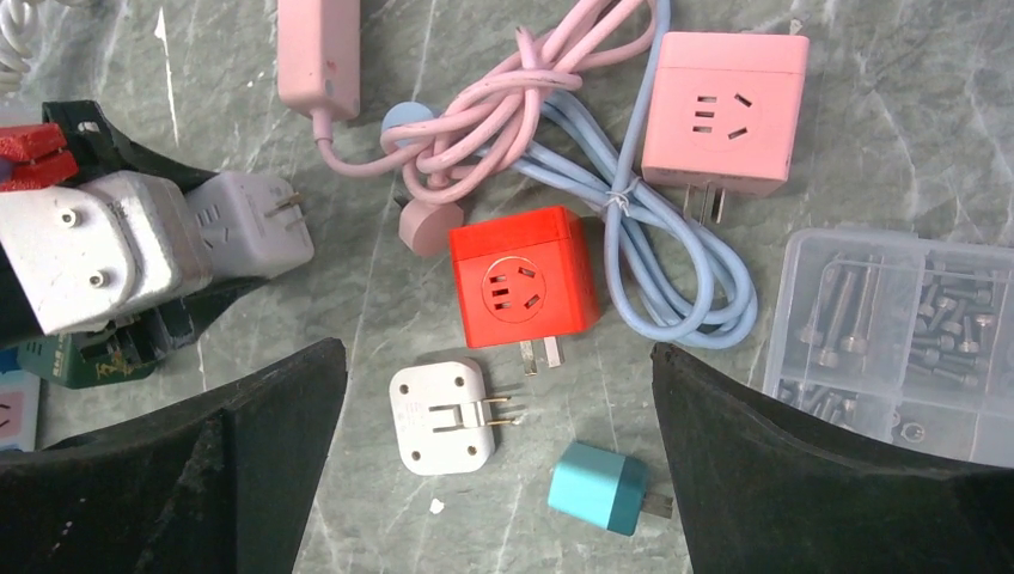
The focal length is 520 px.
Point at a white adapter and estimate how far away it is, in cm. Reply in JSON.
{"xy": [445, 419], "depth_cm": 30.2}
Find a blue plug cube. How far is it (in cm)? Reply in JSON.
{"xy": [600, 478], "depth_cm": 25.4}
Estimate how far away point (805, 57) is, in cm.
20.6
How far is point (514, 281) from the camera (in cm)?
24.2
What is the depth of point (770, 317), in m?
0.27
